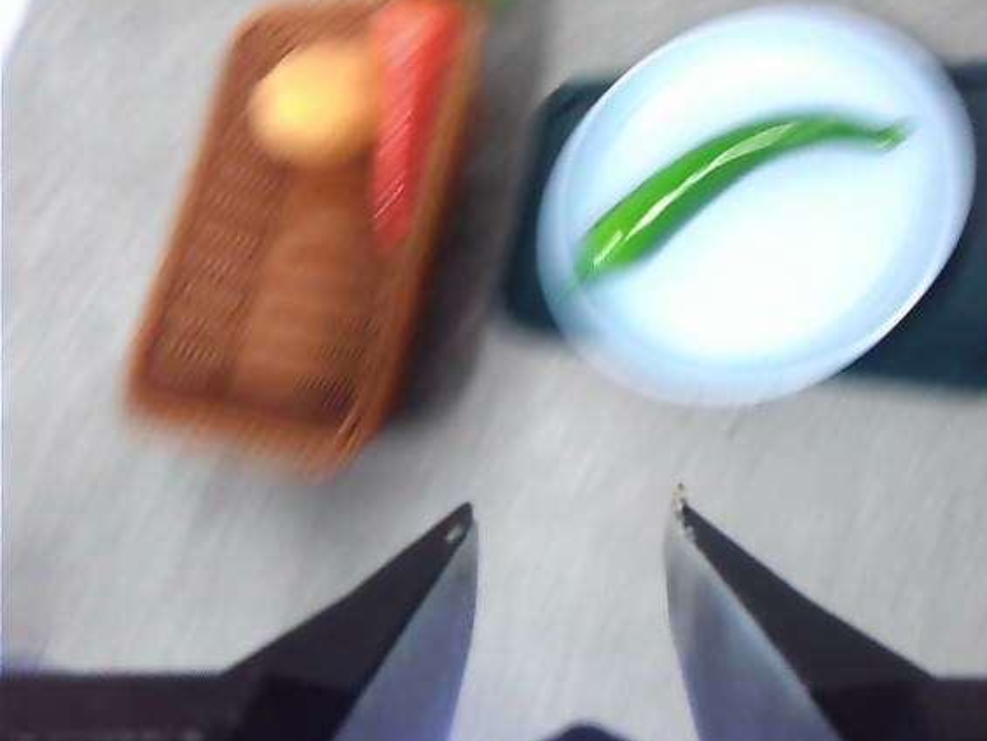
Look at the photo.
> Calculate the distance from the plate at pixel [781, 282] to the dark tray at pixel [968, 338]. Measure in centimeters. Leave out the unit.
8.5
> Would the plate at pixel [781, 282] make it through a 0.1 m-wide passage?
nope
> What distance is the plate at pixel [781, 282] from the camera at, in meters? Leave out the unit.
0.382
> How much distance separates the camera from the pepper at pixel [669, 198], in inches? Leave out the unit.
15.2
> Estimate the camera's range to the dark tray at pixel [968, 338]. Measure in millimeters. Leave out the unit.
344
